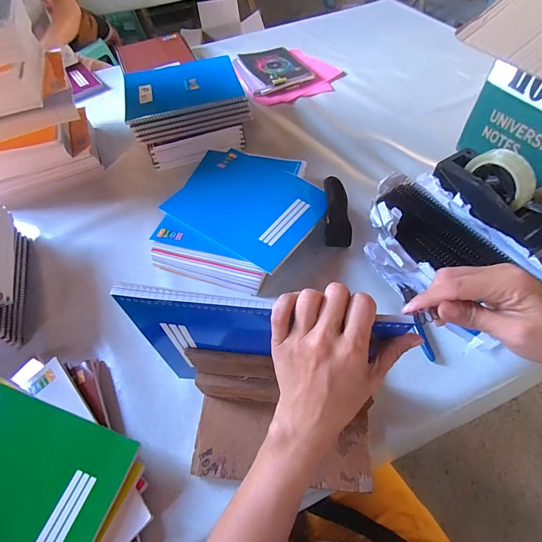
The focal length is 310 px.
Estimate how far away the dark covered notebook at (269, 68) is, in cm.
90.5
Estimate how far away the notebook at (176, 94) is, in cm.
69.9
